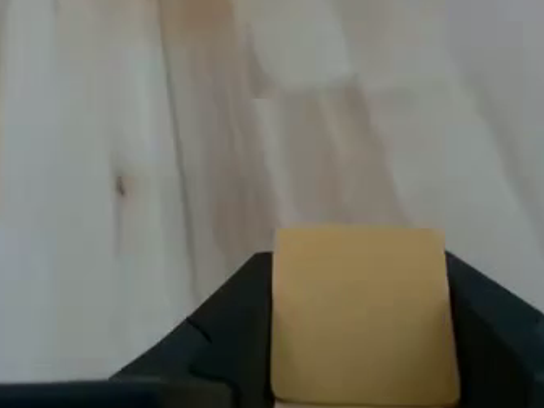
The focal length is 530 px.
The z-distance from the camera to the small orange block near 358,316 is 8 cm.
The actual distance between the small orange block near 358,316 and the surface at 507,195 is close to 13 cm.
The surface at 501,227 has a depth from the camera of 18 cm.
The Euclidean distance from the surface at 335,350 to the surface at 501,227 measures 12 cm.
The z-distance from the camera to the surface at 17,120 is 23 cm.
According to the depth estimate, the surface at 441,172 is 20 cm from the camera.
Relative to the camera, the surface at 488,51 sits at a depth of 22 cm.
